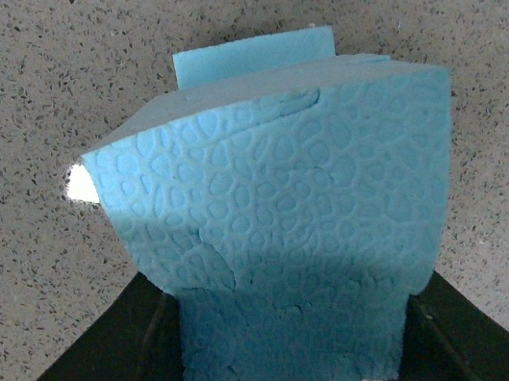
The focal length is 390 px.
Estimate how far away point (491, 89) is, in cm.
20.9
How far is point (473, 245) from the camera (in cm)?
22.0
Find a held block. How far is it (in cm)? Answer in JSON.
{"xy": [298, 207], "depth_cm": 6.5}
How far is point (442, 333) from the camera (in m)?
0.064
